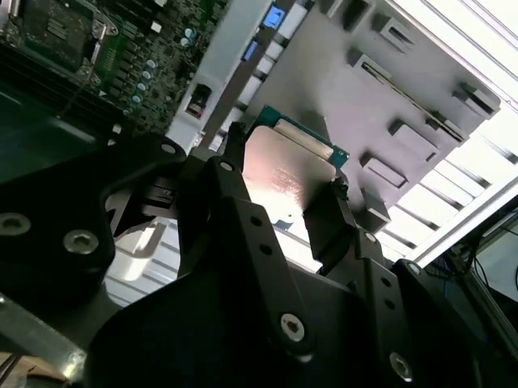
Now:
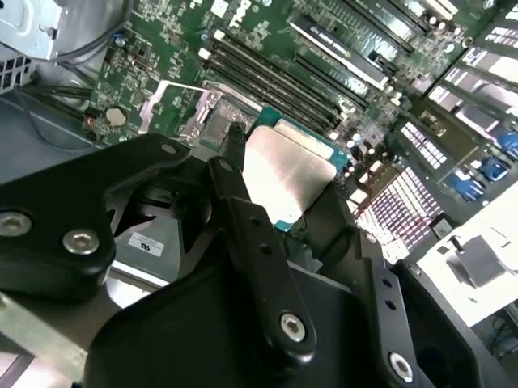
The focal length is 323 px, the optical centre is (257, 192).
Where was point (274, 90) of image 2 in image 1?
out of view
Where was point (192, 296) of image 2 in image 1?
on the gripper
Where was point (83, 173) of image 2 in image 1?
on the gripper
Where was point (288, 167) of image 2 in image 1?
moved
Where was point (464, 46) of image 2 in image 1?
out of view
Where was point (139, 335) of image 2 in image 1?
on the gripper
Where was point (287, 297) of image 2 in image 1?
on the gripper
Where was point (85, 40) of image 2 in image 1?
out of view
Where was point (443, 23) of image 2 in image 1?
out of view
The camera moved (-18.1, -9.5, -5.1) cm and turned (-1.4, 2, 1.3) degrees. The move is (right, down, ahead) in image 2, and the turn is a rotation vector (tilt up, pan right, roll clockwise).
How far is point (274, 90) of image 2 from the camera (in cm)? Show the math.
In image 1: out of view, so can't triangulate
Estimated depth: about 32.1 cm
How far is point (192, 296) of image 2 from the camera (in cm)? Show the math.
In image 1: it moves with the camera, so can't triangulate
Estimated depth: about 6.8 cm
